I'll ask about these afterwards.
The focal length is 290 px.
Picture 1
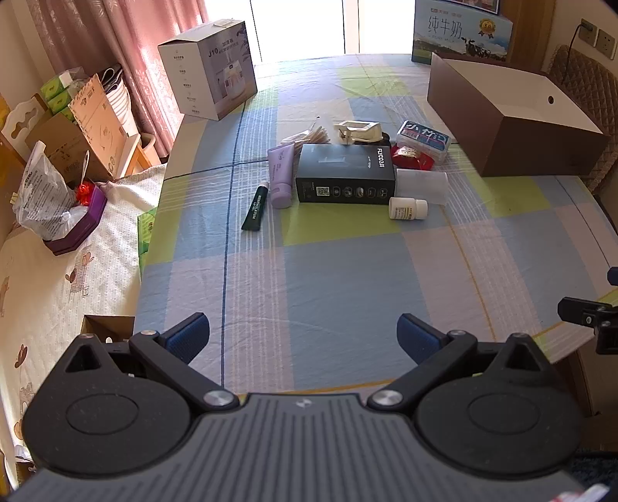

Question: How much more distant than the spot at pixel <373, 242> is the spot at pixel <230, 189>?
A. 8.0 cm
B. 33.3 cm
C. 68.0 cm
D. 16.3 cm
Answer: A

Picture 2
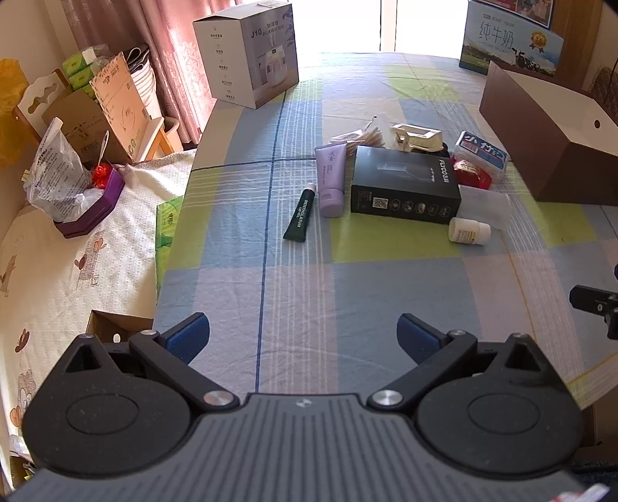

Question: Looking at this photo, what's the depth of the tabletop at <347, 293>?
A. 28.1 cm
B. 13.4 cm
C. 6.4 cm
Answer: A

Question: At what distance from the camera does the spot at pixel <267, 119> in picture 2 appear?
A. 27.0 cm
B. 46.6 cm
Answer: B

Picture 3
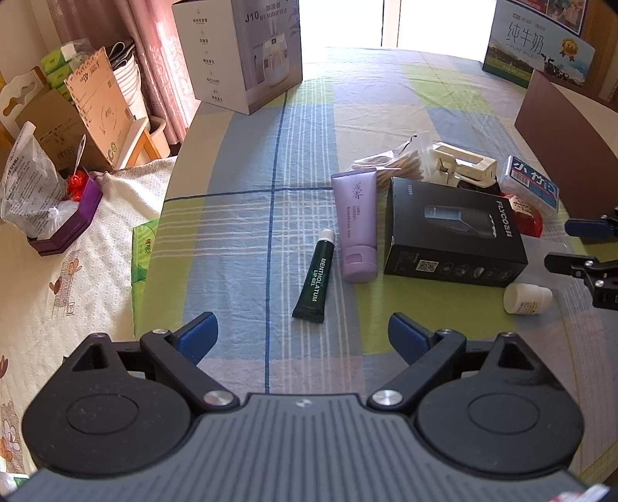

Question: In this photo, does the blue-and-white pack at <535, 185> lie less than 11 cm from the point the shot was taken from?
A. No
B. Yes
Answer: A

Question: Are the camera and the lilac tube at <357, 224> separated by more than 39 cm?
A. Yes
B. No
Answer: B

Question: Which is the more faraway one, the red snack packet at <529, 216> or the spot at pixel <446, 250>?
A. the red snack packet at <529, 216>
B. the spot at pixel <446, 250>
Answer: A

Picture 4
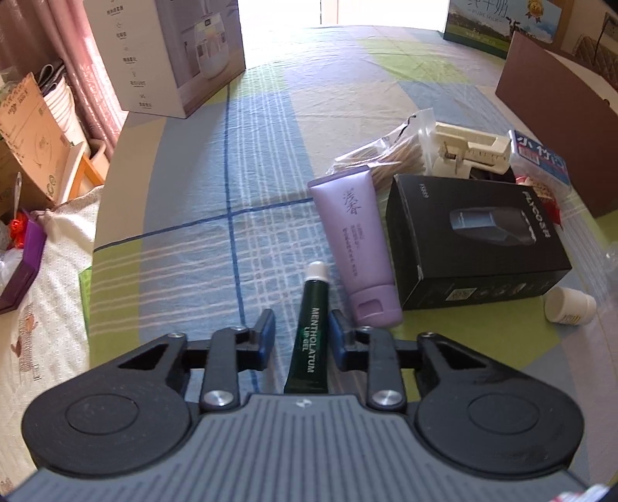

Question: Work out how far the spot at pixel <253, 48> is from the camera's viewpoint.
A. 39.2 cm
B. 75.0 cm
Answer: A

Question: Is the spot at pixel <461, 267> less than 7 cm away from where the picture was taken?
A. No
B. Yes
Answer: A

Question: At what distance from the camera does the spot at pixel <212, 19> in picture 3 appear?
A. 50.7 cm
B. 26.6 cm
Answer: B

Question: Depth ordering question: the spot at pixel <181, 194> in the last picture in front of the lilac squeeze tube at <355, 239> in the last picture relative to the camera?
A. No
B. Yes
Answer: A

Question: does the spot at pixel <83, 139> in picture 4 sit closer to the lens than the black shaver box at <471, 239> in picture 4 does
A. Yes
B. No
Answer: B

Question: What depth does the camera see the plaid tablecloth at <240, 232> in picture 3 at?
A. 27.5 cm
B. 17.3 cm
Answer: A

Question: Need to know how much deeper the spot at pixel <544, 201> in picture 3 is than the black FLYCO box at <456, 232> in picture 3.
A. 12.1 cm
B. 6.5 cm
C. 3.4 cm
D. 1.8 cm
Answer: C

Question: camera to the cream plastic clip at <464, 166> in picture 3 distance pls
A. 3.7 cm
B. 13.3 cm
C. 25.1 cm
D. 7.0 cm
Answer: C

